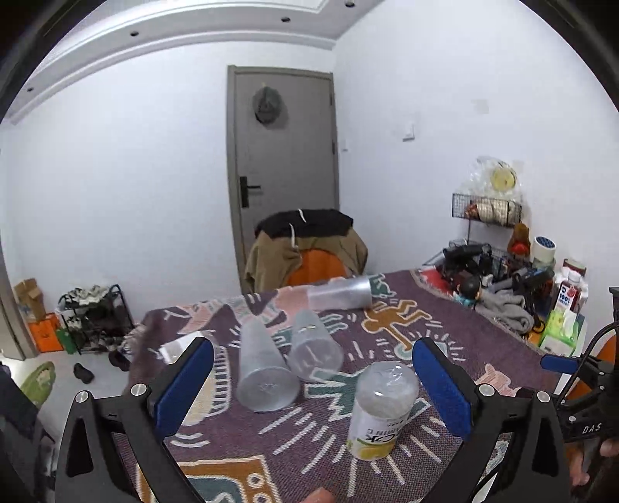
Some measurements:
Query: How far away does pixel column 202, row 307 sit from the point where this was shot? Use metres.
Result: 0.527
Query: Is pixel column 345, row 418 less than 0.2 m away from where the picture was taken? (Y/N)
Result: N
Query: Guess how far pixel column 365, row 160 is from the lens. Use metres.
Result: 1.453
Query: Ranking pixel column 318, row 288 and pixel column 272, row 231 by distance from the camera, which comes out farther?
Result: pixel column 272, row 231
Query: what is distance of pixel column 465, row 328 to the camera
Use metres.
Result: 0.438
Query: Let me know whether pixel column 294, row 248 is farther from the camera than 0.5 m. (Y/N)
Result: Y
